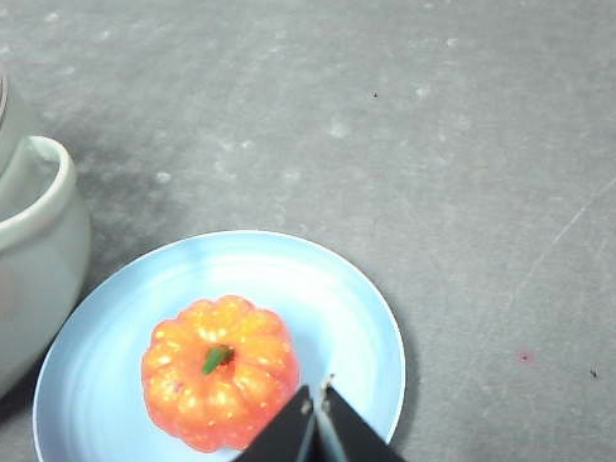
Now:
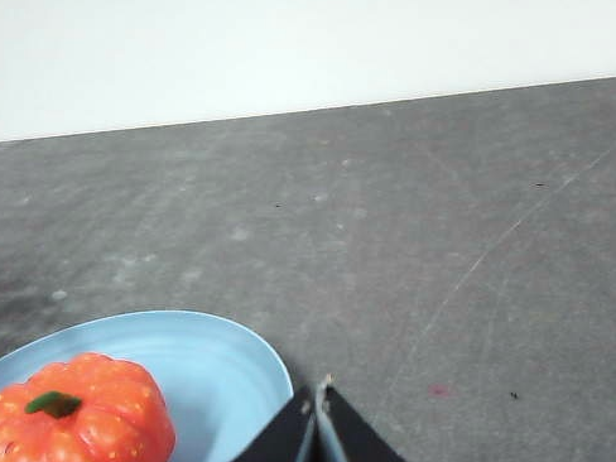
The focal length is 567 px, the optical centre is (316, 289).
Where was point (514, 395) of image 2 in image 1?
[593, 374]
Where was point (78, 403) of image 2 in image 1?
[233, 354]
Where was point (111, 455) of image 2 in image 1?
[262, 404]
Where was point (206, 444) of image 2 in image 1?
[318, 374]
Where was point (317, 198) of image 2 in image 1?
[419, 92]
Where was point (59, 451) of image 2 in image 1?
[222, 398]
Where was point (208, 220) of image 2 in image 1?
[304, 102]
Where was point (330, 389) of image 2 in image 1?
on the gripper
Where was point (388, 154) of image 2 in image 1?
[498, 40]
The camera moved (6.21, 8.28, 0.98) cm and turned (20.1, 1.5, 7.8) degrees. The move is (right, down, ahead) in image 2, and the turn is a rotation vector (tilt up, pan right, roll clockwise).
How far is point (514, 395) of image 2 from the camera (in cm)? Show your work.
Same point in image 1: (593, 374)
Lens distortion: small
Corrected for the turn = (593, 374) rotated by (-20.1, -1.5, -7.8) degrees = (629, 551)
Parallax in y = 551 - 395 = 156 px
Pixels from centre = 551 - 289 = 262 px
Depth = (focal length * move down - pixels from centre * move ahead) / parallax = (567 * 8.28 - 262 * 0.98) / 156 = (4694.76 - 256.76) / 156 = 4438 / 156 = 28.4 cm
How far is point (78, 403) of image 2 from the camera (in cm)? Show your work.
Same point in image 1: (233, 354)
Lens distortion: small
Corrected for the turn = (233, 354) rotated by (-20.1, -1.5, -7.8) degrees = (233, 587)
Parallax in y = 587 - 403 = 184 px
Pixels from centre = 587 - 289 = 298 px
Depth = (focal length * move down - pixels from centre * move ahead) / parallax = (567 * 8.28 - 298 * 0.98) / 184 = (4694.76 - 292.04) / 184 = 4402.72 / 184 = 23.9 cm
